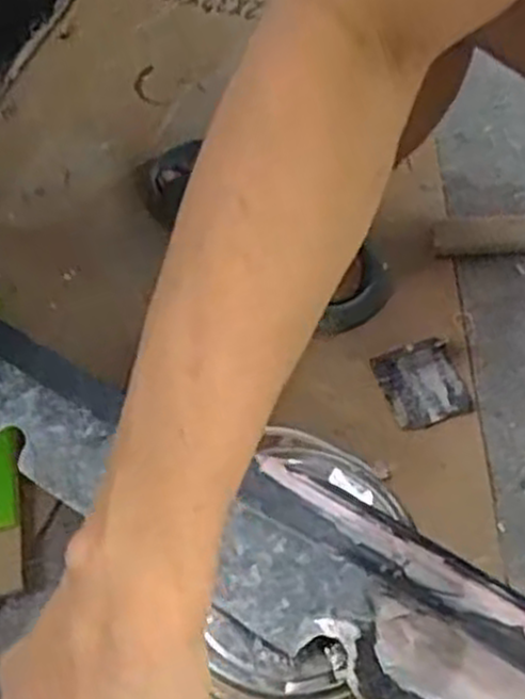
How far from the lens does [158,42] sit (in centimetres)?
100.2

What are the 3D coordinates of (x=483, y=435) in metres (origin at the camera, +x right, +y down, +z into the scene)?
(0.198, 0.078, 0.750)

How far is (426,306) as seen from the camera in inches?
31.78

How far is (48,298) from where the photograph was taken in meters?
0.844

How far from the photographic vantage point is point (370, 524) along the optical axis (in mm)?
464

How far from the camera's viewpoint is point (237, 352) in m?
0.299

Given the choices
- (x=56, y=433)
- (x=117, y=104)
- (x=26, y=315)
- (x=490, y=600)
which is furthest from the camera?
(x=117, y=104)

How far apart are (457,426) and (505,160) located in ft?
1.019

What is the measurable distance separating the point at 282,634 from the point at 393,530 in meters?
0.086

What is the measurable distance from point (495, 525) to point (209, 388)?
0.488 metres

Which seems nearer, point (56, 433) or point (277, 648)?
point (277, 648)

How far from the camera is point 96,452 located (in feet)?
1.821

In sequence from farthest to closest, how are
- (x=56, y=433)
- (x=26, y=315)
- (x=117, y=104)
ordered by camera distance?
(x=117, y=104)
(x=26, y=315)
(x=56, y=433)

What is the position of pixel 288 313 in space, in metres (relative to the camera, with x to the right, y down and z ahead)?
(0.010, -0.012, 0.309)

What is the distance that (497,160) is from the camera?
888mm

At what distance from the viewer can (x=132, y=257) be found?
34.30 inches

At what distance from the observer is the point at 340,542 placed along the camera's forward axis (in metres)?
0.468

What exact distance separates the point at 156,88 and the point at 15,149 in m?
0.169

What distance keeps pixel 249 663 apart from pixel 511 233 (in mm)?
542

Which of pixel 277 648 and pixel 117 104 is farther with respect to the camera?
pixel 117 104

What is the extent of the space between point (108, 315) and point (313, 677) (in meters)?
0.454

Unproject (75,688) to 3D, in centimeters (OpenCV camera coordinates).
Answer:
(-6.6, 12.0, 29.7)

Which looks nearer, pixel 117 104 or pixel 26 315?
pixel 26 315
